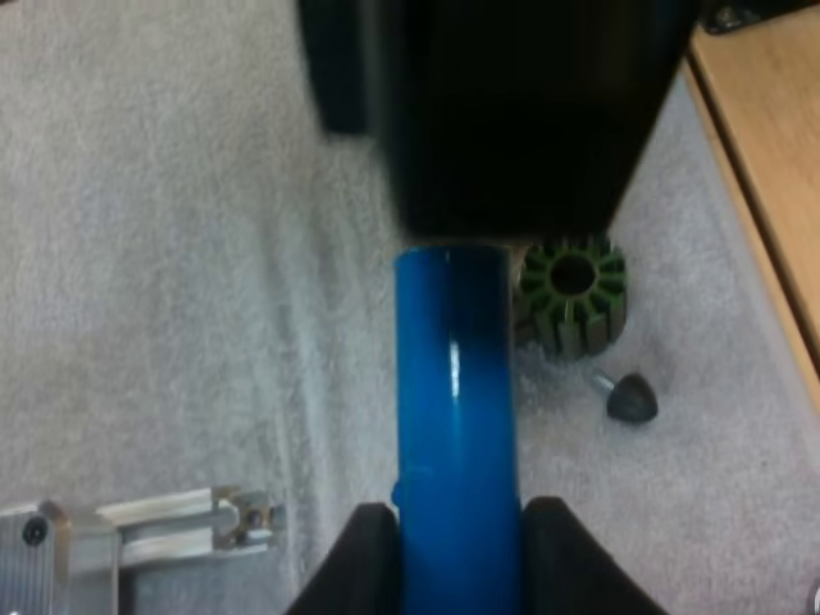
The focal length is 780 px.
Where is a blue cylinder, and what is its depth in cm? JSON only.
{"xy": [456, 490], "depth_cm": 9.1}
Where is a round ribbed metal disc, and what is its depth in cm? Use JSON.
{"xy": [570, 297], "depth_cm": 28.7}
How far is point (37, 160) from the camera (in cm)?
42.4
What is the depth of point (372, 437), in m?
0.327
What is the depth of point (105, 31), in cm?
44.6
